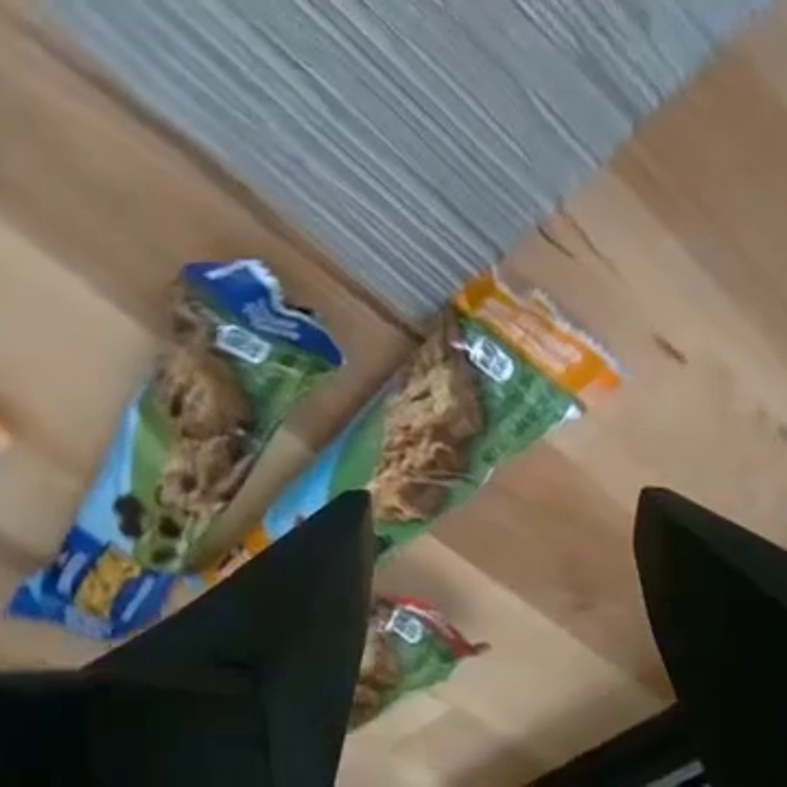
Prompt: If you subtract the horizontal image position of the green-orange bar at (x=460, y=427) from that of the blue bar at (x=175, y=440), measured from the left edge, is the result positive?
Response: no

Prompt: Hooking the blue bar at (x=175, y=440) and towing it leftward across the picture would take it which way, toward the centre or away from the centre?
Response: away from the centre

